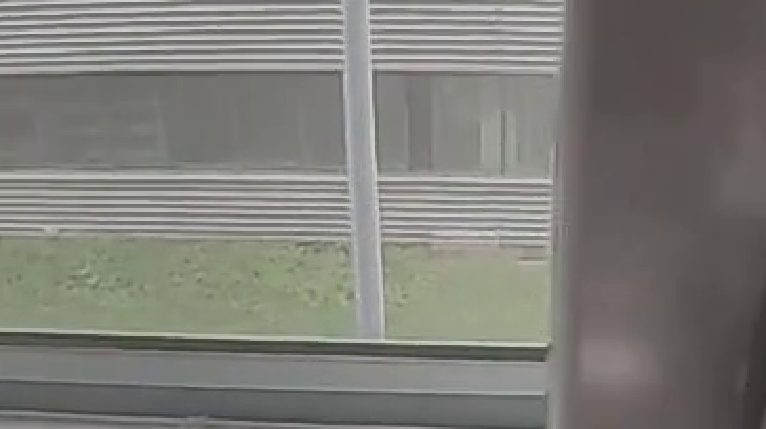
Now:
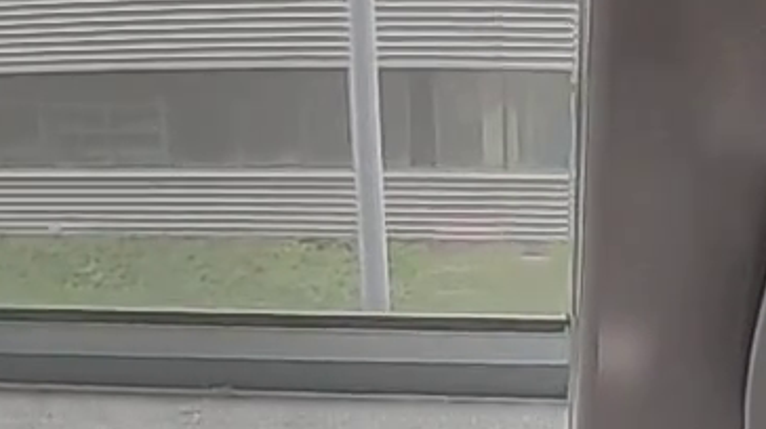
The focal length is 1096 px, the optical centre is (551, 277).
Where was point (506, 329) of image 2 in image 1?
[491, 357]
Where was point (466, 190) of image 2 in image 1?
[464, 195]
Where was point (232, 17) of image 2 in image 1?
[213, 32]
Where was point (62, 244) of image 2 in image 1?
[39, 265]
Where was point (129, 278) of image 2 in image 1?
[108, 300]
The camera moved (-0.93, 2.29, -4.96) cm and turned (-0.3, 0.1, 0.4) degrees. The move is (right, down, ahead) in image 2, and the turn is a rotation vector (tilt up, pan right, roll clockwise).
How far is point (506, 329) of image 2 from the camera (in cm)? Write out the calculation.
In image 1: (491, 357)
Lens distortion: small
Corrected for the turn = (491, 357) rotated by (0.3, -0.1, -0.4) degrees = (490, 352)
Shift in y = 352 − 329 = 23 px
Pixels from centre = 352 − 277 = 75 px
Depth = (focal length × move down − pixels from centre × move ahead) ÷ shift = (1096 × 2.29 − 75 × (-4.96)) ÷ 23 = (2509.84 − (-372)) ÷ 23 = 2881.84 ÷ 23 = 125.3 cm
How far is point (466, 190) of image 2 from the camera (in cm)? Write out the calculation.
In image 1: (464, 195)
Lens distortion: small
Corrected for the turn = (464, 195) rotated by (0.3, -0.1, -0.4) degrees = (461, 190)
Shift in x = 461 − 466 = -5 px, too small to triangulate
Depth by eye ≈ 118.7 cm
